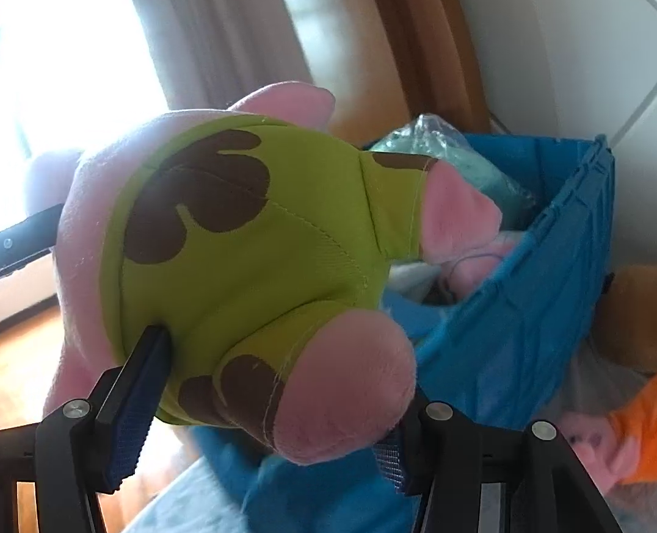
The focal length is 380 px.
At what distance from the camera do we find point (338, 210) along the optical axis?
0.116 meters

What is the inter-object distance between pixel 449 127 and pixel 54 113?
4.771 feet

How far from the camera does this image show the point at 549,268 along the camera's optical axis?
0.262 meters

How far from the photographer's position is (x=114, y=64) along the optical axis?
114.0 cm

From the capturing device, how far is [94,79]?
1.124 m

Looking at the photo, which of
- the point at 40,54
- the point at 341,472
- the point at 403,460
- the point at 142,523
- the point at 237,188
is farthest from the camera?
the point at 40,54

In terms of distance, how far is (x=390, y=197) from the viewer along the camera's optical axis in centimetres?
12.3

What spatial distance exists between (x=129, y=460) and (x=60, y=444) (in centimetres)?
2.0

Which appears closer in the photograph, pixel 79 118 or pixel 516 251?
pixel 516 251

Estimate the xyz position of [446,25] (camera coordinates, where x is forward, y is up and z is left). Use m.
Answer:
(0.531, 0.404, -0.223)

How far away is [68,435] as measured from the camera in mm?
61

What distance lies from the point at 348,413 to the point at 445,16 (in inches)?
26.07

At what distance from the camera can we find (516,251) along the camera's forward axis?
10.10 inches

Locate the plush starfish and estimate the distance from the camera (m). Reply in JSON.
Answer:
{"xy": [256, 236], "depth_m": 0.106}

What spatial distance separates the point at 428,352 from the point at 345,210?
0.398ft

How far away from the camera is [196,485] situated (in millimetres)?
464

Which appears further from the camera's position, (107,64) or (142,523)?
(107,64)

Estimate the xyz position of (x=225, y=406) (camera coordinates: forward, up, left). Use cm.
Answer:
(10.1, -4.1, 2.8)
